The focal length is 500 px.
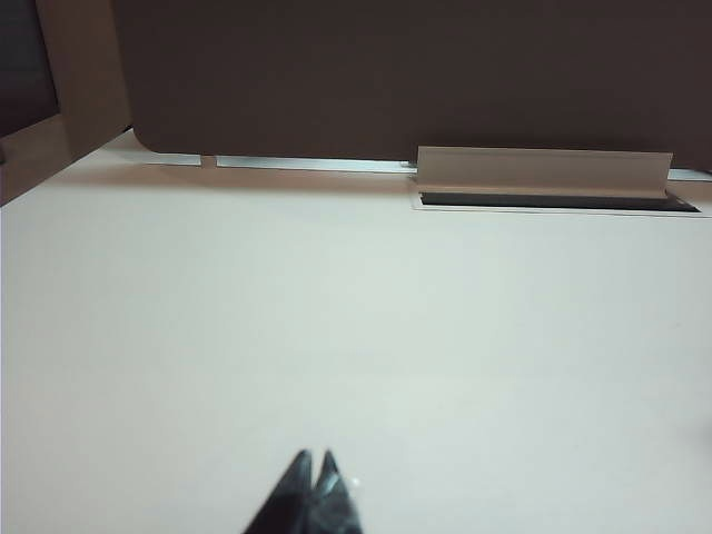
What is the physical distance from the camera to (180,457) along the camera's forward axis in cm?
29.5

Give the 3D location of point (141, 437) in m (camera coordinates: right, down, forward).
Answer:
(-0.136, 0.103, 0.308)

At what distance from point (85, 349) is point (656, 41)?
2.526 ft

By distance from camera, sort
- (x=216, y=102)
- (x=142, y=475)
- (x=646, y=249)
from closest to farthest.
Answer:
1. (x=142, y=475)
2. (x=646, y=249)
3. (x=216, y=102)

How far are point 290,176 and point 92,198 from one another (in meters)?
0.27

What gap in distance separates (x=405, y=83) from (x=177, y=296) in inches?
17.56

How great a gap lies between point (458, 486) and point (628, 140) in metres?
0.66

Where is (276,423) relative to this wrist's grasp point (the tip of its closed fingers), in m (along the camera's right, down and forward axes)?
(-0.047, 0.060, 0.226)

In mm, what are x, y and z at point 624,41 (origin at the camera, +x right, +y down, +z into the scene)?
(350, -306, 685)

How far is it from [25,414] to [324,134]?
0.54 meters

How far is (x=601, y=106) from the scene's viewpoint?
2.392ft

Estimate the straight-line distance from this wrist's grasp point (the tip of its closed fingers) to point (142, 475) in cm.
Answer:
23.5

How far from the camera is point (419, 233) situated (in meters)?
0.59

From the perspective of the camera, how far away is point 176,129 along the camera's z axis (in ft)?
2.46

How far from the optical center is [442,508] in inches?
10.66

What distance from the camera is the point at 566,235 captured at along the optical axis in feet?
1.96

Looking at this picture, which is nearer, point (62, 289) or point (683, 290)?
point (62, 289)

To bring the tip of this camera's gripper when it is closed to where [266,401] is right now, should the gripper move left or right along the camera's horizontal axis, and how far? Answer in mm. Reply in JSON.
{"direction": "left", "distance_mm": 57}

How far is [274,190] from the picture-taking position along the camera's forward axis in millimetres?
703

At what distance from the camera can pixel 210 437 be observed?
30.9 cm

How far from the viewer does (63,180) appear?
0.71 m

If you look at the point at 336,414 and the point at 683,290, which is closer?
the point at 336,414

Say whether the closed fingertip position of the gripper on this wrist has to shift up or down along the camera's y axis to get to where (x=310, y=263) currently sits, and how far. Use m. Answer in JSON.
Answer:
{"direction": "up", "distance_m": 0.043}

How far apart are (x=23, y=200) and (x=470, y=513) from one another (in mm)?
650

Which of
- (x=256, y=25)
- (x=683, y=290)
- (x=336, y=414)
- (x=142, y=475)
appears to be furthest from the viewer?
(x=256, y=25)

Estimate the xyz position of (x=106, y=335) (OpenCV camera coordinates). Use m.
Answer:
(-0.203, 0.053, 0.398)

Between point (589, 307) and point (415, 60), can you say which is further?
point (415, 60)
